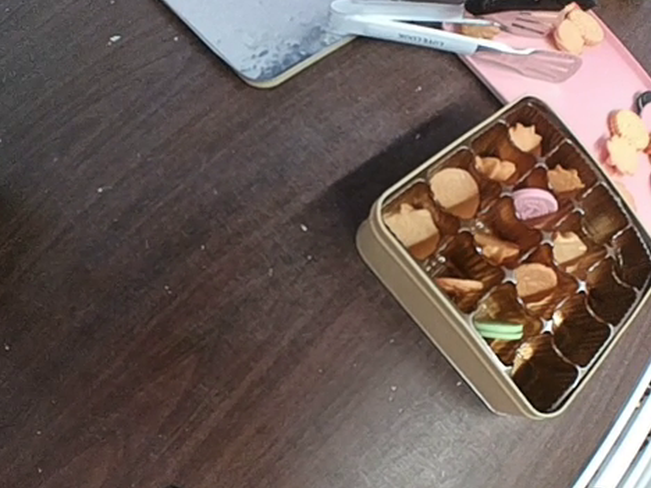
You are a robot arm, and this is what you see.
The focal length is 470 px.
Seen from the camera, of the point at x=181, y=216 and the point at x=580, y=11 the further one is the point at x=580, y=11.
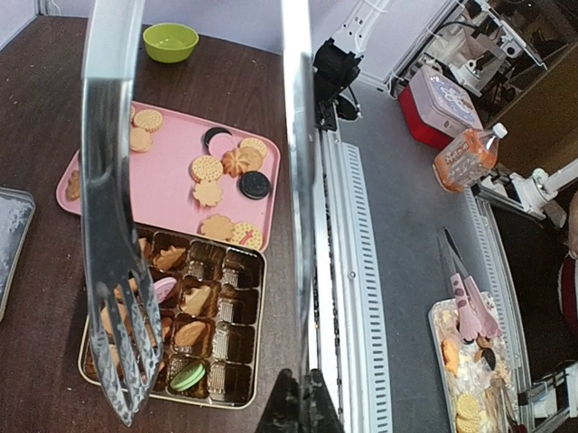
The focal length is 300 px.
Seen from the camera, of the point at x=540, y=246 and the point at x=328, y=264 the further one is the point at x=540, y=246.
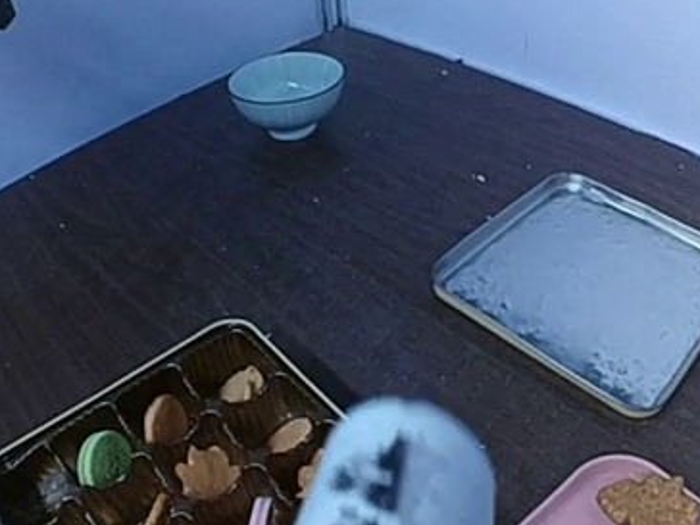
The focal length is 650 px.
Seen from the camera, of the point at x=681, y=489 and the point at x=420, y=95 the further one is the point at x=420, y=95.
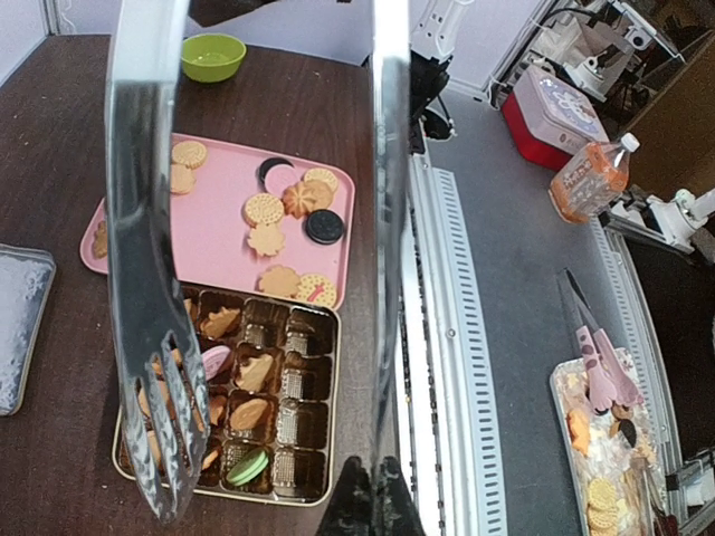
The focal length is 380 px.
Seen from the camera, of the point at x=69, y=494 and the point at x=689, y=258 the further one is the point at x=689, y=258.
